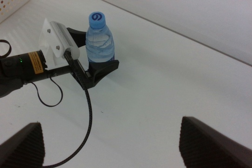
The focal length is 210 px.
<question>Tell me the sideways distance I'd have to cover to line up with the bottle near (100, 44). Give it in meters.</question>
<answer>0.013m to the left or so.</answer>
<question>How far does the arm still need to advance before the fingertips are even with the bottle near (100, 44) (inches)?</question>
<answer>13.7in from the fingertips.</answer>
